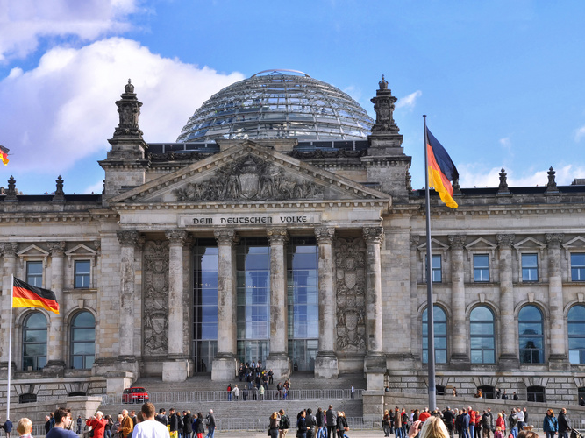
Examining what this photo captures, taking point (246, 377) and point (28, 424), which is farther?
point (246, 377)

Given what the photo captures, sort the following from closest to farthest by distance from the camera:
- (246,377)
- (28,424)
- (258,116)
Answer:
(28,424), (246,377), (258,116)

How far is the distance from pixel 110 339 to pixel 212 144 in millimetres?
13753

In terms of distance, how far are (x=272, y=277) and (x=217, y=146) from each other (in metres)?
10.5

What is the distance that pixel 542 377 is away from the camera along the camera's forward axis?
2374 inches

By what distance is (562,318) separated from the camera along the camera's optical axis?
61.0m

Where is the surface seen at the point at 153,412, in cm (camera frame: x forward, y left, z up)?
(1649, 215, -298)

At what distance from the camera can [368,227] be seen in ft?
193

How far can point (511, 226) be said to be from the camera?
62.2m

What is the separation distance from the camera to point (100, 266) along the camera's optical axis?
62085 millimetres

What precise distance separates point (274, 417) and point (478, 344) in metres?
23.8

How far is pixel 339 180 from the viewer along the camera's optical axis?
58.5 metres

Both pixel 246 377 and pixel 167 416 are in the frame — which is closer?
pixel 167 416

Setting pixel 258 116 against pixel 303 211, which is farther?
pixel 258 116

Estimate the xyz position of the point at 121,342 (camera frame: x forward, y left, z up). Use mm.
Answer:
(59288, 9474, -6874)

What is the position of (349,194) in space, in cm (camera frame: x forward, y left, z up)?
(5874, -310, 132)

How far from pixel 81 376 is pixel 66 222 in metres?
8.98

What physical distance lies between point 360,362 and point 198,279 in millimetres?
10602

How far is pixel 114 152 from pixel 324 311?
15.5 meters

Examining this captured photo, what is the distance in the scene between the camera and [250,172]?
5943 centimetres

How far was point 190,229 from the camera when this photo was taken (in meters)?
59.2

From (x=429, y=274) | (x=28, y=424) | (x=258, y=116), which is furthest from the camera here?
(x=258, y=116)

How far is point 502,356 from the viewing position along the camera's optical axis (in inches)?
2398
